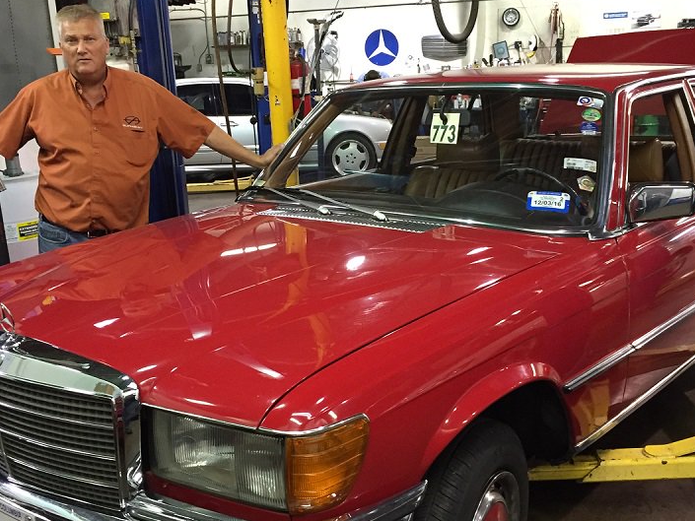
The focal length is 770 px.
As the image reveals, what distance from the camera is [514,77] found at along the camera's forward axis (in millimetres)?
2873

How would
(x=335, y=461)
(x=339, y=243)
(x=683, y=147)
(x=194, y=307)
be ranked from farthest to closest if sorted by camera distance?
1. (x=683, y=147)
2. (x=339, y=243)
3. (x=194, y=307)
4. (x=335, y=461)

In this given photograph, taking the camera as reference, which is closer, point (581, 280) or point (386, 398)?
point (386, 398)

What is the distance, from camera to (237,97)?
11689mm

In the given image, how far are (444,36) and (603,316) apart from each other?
1146cm

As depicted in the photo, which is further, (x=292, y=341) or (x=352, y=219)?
(x=352, y=219)

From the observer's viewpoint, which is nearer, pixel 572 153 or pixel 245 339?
pixel 245 339

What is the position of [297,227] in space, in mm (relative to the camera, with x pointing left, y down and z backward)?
(175, -113, -2713)

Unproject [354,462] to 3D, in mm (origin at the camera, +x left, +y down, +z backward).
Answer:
(-14, 415, -1575)

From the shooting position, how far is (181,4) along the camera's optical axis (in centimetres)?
1293

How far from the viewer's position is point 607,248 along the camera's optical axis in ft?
7.79

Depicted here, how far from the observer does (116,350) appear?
1.77 meters

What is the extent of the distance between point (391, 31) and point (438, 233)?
1234 centimetres

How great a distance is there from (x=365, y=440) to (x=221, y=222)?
152 cm

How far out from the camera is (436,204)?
274 centimetres

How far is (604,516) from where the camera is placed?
9.08 ft

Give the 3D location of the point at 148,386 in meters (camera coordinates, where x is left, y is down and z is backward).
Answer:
(0.43, 0.27, -1.66)

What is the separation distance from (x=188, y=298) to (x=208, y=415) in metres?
0.54

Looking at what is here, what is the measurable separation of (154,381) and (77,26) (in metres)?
2.24

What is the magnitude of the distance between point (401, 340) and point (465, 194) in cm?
109

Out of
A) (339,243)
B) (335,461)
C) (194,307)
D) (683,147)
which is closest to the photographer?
(335,461)

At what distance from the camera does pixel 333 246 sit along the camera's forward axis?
2445 millimetres

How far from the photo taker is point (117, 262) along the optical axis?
246 cm
